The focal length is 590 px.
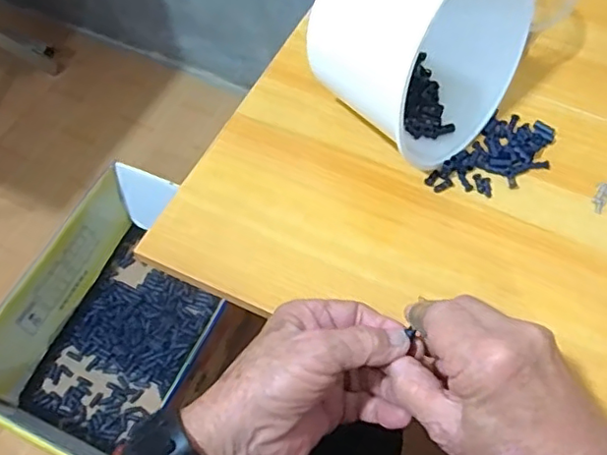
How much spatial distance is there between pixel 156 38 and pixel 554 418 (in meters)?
1.152

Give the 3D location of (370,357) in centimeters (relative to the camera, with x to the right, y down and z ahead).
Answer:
(3.9, 7.3, 32.9)

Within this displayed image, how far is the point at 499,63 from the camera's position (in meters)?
0.484

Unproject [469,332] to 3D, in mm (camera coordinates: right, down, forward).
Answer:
(85, 53, 296)

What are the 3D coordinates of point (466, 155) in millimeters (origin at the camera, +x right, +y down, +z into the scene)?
(141, -62, 493)

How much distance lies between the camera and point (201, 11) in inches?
43.49

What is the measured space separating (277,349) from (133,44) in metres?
1.117

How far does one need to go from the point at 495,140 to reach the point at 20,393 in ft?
2.435

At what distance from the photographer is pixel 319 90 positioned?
1.757 feet

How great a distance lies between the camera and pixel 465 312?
1.029ft

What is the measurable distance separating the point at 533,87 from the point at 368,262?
0.254m

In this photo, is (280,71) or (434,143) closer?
(434,143)

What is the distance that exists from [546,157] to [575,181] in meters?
0.031

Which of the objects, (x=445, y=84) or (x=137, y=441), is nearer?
(x=137, y=441)

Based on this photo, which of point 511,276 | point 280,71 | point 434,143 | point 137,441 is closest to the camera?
point 137,441

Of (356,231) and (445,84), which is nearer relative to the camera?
(356,231)

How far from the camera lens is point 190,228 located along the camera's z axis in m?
0.459

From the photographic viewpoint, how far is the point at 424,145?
1.605 feet

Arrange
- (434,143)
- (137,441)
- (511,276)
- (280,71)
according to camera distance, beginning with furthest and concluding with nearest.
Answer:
1. (280,71)
2. (434,143)
3. (511,276)
4. (137,441)

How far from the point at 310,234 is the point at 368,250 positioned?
4.7 cm

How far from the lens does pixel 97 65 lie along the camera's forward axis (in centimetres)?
129.1

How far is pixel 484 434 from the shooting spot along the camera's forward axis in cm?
28.3

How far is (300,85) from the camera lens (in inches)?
21.40
